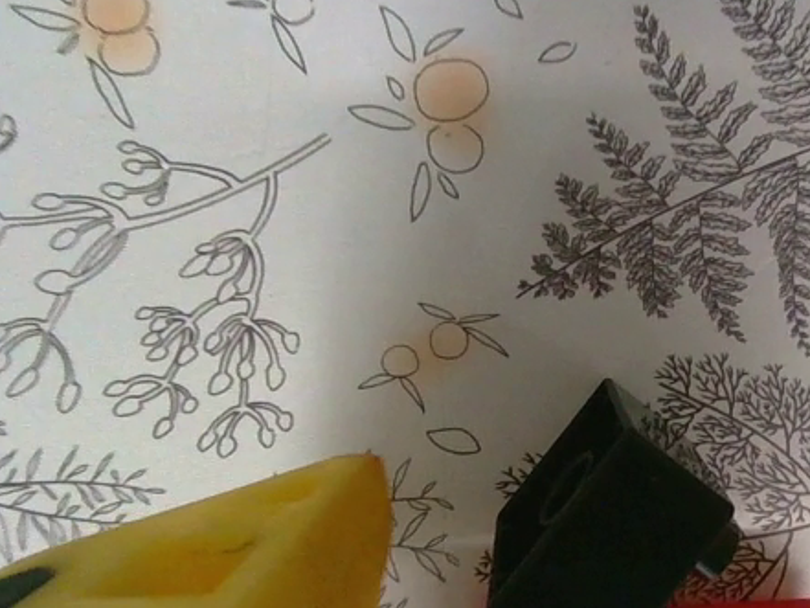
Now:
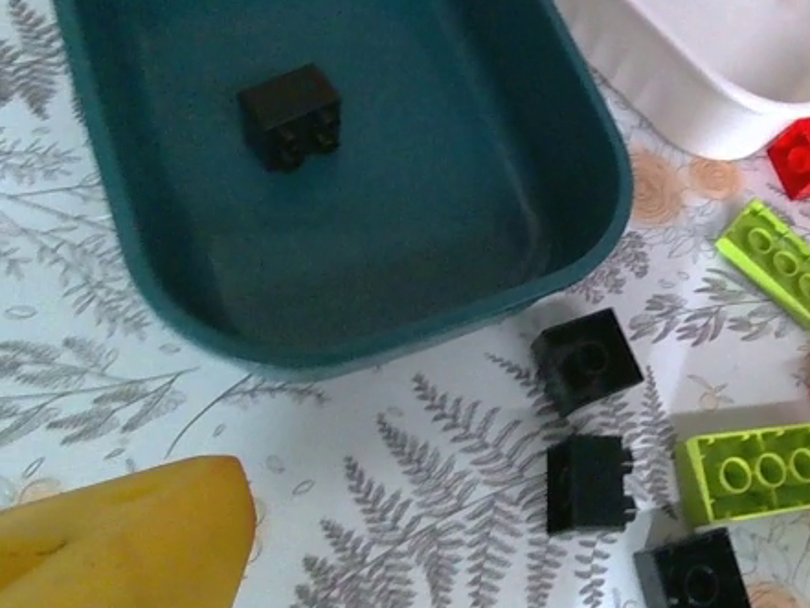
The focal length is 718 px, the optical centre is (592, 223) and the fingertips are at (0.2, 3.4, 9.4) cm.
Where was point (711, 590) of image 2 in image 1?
out of view
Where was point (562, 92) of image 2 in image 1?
out of view
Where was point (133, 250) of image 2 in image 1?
out of view
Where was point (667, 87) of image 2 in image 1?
out of view
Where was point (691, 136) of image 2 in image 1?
out of view
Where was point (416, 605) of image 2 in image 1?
[750, 291]
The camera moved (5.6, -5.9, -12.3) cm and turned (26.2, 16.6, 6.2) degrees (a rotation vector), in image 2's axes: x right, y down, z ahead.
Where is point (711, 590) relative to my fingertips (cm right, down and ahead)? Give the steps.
Match in image 1: out of view, so can't triangulate
Depth ~ 24.8 cm
Right of the camera ~ 4.2 cm
Down from the camera ~ 12.8 cm
Offset = (right, down, depth) - fingertips = (4.2, 12.8, 24.8) - (0.2, 3.4, 9.4) = (4.0, 9.4, 15.4) cm
Would the fingertips close on that exact spot? no
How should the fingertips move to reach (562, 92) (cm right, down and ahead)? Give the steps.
Match in image 1: out of view, so can't triangulate
Depth ~ 28.6 cm
Right of the camera = (x - centre x) * depth / focal length = (562 - 592) * 28.6 / 718 = -1.2 cm
Down from the camera = (y - centre y) * depth / focal length = (92 - 223) * 28.6 / 718 = -5.2 cm
Offset = (right, down, depth) - fingertips = (-1.2, -5.2, 28.6) - (0.2, 3.4, 9.4) = (-1.4, -8.6, 19.2) cm
Would the fingertips close on that exact spot? no
